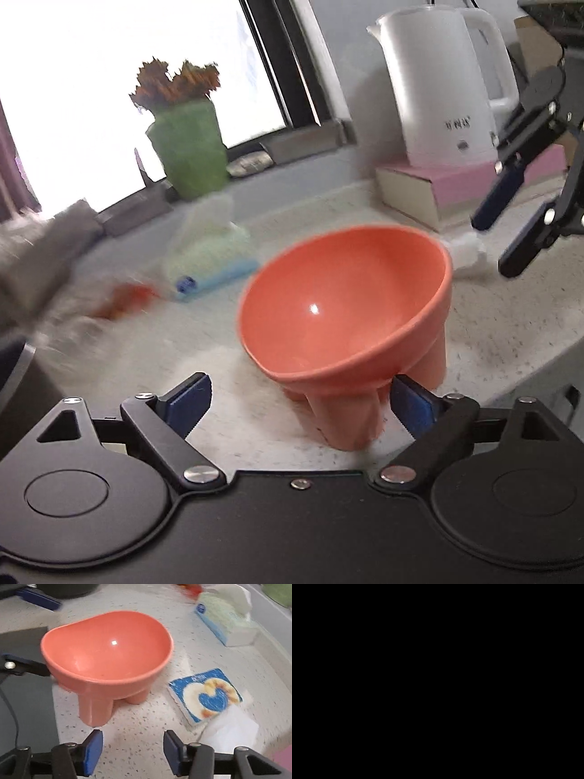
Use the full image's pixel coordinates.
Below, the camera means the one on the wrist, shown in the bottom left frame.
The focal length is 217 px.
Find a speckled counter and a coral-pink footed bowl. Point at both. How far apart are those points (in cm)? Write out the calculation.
Speckled counter: pixel (141, 762), depth ≈ 21.7 cm
Coral-pink footed bowl: pixel (108, 650), depth ≈ 26.7 cm
Difference across the image ≈ 13.1 cm
Depth difference = 26.7 - 21.7 = 5.0 cm
Straight-line distance = √(difference across the image² + depth difference²) = √(13.1² + 5.0²) = 14.0 cm
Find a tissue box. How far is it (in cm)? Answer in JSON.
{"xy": [224, 618], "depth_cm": 38.2}
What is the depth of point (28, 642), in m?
0.35
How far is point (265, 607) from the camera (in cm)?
38.0
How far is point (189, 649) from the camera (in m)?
0.37
